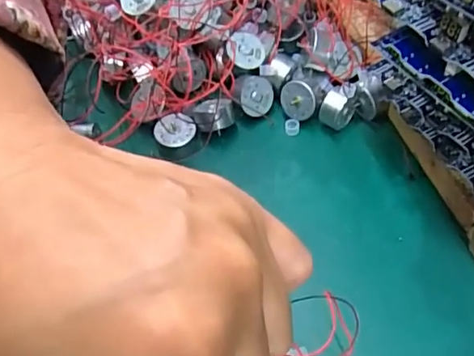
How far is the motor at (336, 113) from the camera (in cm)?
29.7
